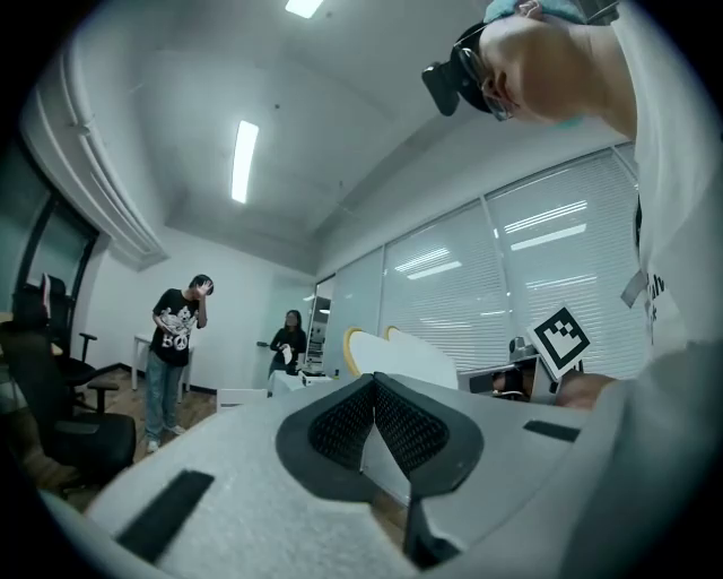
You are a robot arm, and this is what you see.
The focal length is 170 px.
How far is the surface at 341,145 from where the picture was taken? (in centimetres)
Roughly 166 cm from the viewpoint.
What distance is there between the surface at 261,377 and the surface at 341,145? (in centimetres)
It's about 361 cm.
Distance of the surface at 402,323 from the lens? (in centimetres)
About 137 cm from the camera.
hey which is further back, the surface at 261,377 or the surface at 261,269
The surface at 261,269 is further.
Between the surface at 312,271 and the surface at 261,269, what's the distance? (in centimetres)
Just about 100 cm.
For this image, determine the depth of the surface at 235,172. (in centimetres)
136 cm or so.
